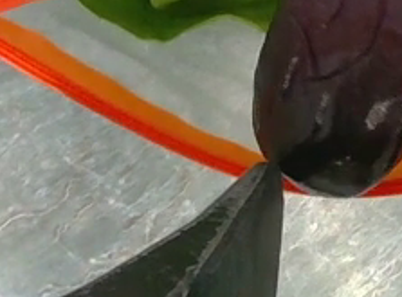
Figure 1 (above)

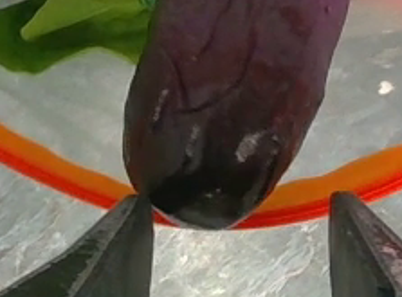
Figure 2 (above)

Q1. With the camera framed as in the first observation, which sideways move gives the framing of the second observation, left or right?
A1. Right

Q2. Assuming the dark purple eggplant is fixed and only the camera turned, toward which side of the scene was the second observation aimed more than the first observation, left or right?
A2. Right

